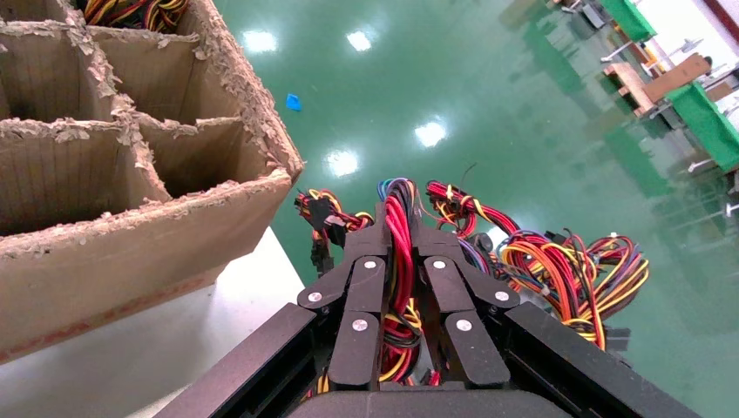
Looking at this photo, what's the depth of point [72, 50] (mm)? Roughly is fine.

279 mm.

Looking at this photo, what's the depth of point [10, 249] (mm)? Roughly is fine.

181 mm.

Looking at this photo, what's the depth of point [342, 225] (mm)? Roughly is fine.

256 mm.

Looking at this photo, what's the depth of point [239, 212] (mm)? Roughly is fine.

281 mm.

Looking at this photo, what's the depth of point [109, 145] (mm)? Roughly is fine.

278 mm.

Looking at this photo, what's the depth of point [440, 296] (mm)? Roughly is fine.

100 mm.

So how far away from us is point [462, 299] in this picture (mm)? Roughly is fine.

98 mm.

